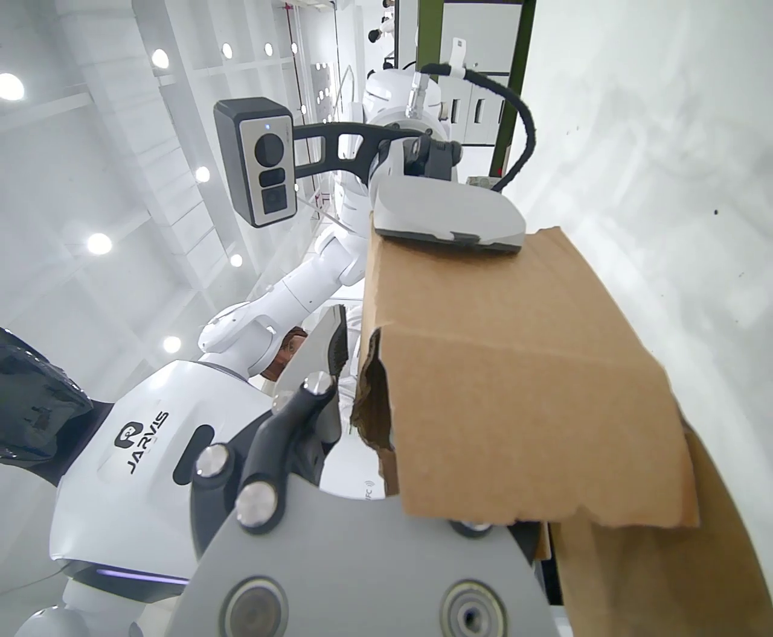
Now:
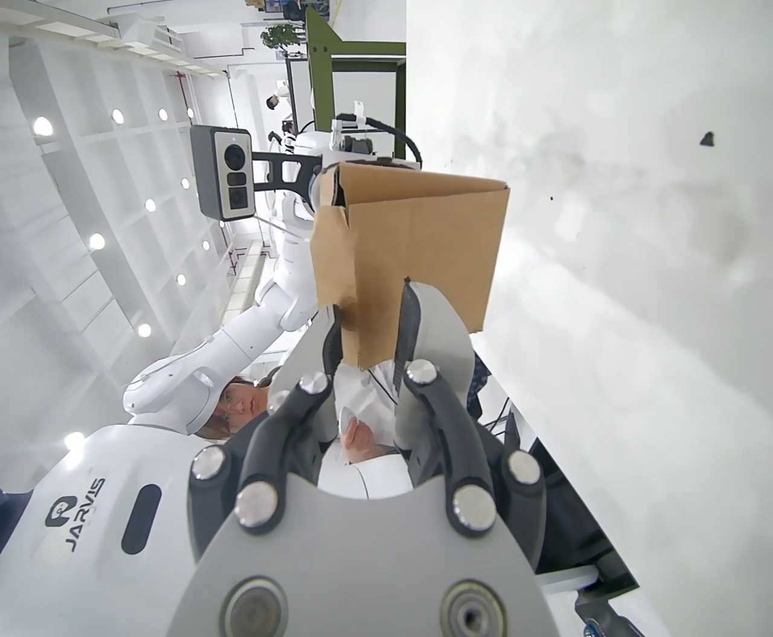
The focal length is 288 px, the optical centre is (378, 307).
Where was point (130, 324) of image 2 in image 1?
[226, 253]
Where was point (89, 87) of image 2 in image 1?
[202, 20]
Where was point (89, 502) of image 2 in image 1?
[152, 432]
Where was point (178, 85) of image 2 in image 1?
[285, 18]
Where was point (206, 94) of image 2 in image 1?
[312, 27]
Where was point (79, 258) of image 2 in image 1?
[188, 188]
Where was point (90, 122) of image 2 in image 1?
[202, 55]
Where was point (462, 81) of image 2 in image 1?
[611, 24]
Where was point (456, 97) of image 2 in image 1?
[598, 44]
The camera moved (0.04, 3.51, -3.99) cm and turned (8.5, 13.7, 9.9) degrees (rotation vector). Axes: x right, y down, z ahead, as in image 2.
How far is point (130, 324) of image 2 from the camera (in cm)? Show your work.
Same point in image 1: (226, 253)
Lens distortion: too large to triangulate
Depth ~ 412.8 cm
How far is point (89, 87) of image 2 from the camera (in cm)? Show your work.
Same point in image 1: (202, 20)
Lens distortion: too large to triangulate
Depth ~ 350.5 cm
